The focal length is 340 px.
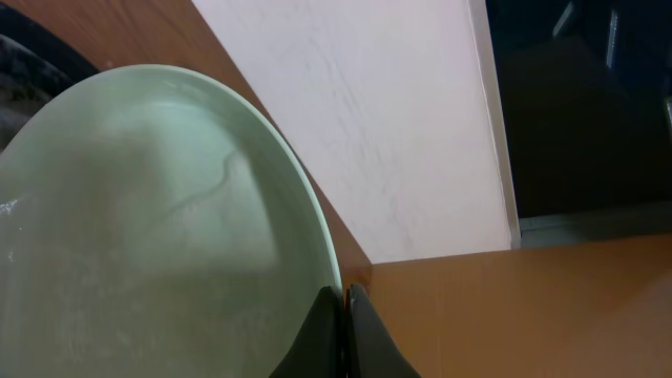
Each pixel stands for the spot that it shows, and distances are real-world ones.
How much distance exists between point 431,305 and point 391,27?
2.044 feet

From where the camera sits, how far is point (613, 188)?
0.745 m

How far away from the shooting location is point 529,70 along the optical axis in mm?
586

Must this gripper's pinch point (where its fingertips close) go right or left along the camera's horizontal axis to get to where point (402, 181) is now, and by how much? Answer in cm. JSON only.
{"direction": "right", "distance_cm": 14.5}

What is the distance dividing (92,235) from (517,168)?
78.6 centimetres

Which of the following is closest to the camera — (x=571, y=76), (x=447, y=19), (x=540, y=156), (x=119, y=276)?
(x=119, y=276)

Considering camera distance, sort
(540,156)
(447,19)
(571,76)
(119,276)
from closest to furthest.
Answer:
1. (119,276)
2. (447,19)
3. (571,76)
4. (540,156)

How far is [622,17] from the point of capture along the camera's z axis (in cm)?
54.0

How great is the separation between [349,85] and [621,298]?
0.678m

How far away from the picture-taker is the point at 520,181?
0.758 meters

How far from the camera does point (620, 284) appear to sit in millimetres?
687

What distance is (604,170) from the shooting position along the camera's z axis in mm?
717

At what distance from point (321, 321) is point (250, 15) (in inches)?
20.76

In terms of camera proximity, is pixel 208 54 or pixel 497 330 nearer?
pixel 208 54

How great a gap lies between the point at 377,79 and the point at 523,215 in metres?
0.544

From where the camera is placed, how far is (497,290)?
2.541 ft

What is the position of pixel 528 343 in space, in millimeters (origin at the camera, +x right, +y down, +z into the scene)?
(395, 315, 681)

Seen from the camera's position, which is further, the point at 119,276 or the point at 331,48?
the point at 331,48

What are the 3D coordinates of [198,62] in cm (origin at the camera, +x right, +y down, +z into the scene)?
(-19.0, -17.8, 48.1)

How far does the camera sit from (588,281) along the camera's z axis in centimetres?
71.2

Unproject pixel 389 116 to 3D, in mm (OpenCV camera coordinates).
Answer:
(99, -126, 599)

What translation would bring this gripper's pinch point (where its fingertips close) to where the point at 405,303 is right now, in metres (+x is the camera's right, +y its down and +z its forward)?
(0.180, 0.252, 0.745)

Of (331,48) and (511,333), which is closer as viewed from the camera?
(331,48)

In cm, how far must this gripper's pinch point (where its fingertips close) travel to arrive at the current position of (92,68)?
35.9

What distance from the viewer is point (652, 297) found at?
65.0 centimetres

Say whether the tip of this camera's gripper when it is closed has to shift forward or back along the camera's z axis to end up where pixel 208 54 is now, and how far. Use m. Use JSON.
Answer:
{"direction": "forward", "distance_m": 0.409}

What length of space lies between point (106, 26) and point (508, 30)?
56.5 cm
